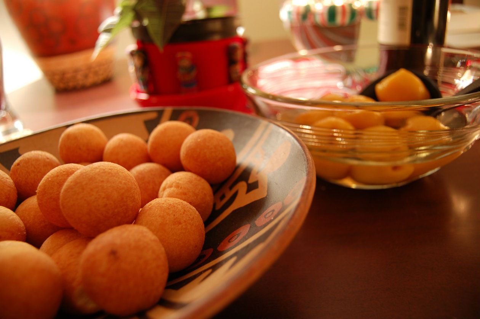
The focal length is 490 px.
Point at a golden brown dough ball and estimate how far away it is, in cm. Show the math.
Position in the image: (124, 269)
Edges: (107, 311), (142, 226)
Size in the image = sqrt((142 - 107)**2 + (311 - 226)**2) = 92 px
Real size ~ 4.6 cm
Depth = focal length * real size / size in the image = 490 * 4.6 / 92 = 24.5 cm
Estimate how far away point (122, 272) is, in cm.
23.9
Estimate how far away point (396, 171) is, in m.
0.33
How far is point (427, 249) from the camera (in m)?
0.30
